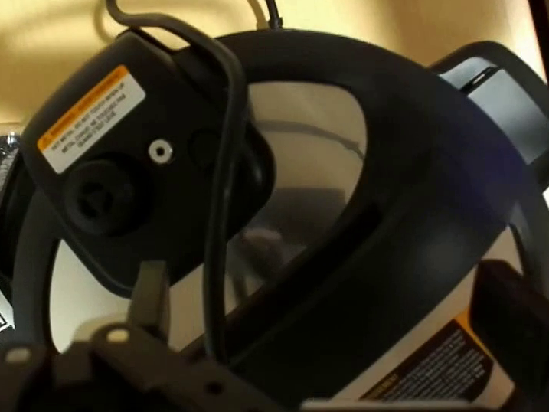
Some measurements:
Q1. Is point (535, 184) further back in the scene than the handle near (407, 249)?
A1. yes

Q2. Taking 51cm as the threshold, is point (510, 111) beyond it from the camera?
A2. no

